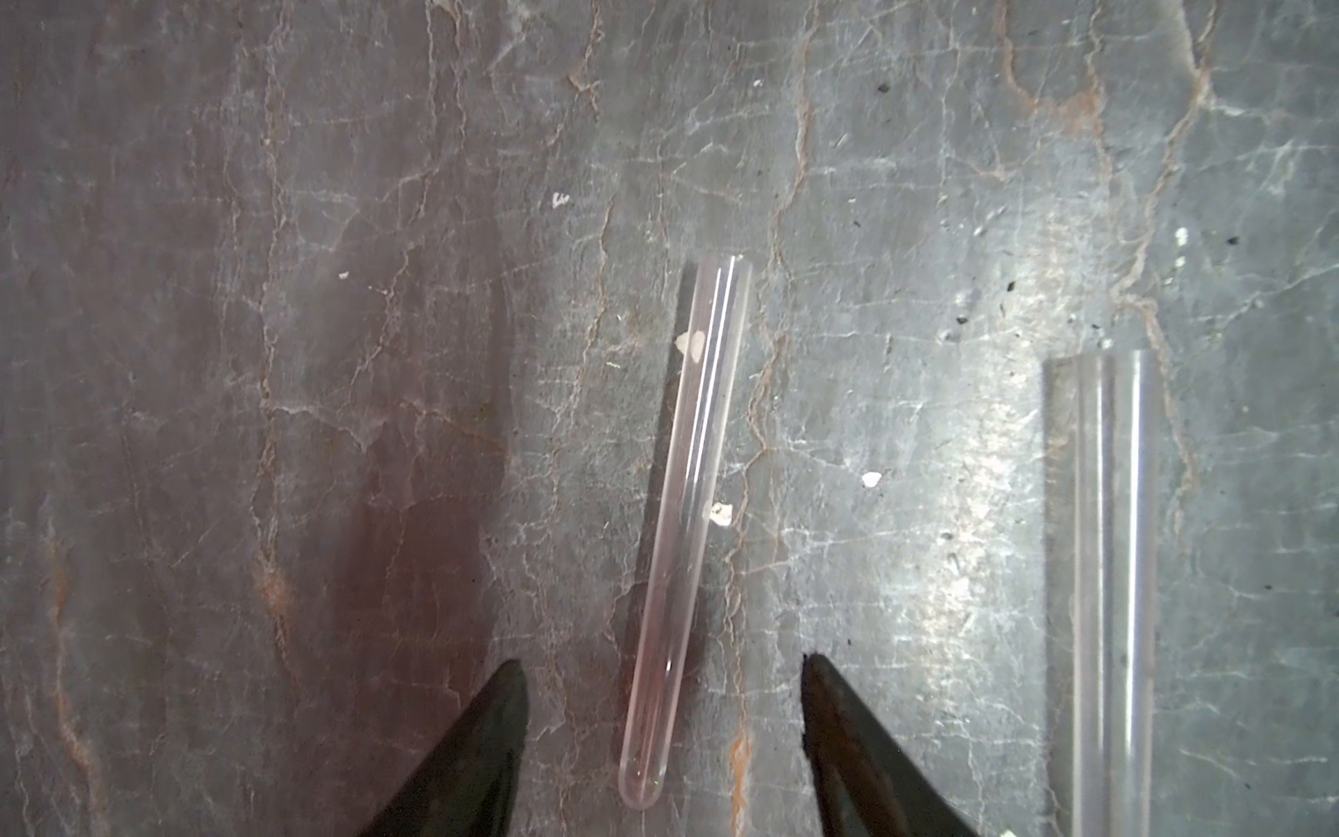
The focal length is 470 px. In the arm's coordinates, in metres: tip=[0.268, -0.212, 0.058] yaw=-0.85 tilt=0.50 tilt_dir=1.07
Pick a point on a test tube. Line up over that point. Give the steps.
Test tube: at (1118, 379)
Going straight down, the gripper lands at: (696, 592)
Gap right in the picture ≈ 0.111 m
Gap up in the picture ≈ 0.060 m
Picture right, in the arm's axes = (cos(yaw), sin(yaw)) = (cos(-0.85), sin(-0.85)) = (0.660, -0.751)
Picture up, in the arm's axes = (-sin(yaw), cos(yaw)) = (0.751, 0.660)
Move = gap right × picture right + gap up × picture up = 0.111 × (0.660, -0.751) + 0.060 × (0.751, 0.660) = (0.118, -0.044) m
Goal = tip + move = (0.268, -0.212) + (0.118, -0.044) = (0.386, -0.256) m
Distance to move = √(0.118² + (-0.044)²) = 0.126 m
Lined up already (within 0.02 m)? 0.126 ≥ 0.02, so no
